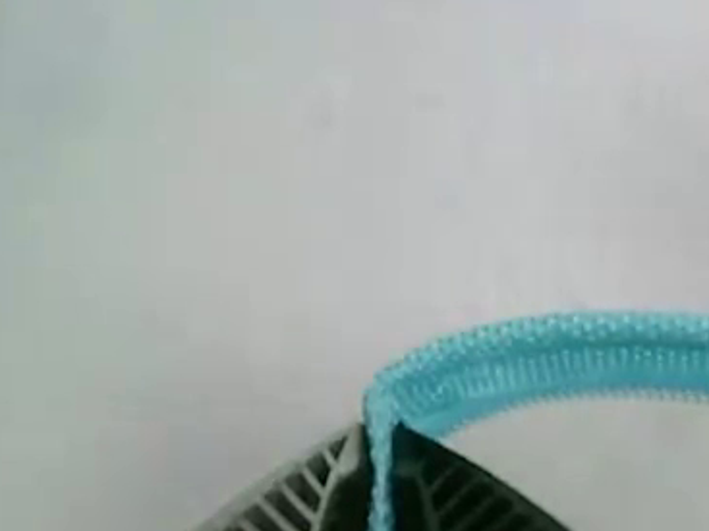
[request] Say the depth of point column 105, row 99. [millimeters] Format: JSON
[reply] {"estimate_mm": 396}
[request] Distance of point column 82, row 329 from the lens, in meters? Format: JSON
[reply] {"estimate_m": 0.36}
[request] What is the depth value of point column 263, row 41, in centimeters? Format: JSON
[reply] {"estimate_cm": 37}
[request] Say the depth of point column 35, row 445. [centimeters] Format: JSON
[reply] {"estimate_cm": 34}
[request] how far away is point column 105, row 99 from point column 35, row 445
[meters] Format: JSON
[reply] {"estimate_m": 0.15}
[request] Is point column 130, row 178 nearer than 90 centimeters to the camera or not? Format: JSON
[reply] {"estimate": true}
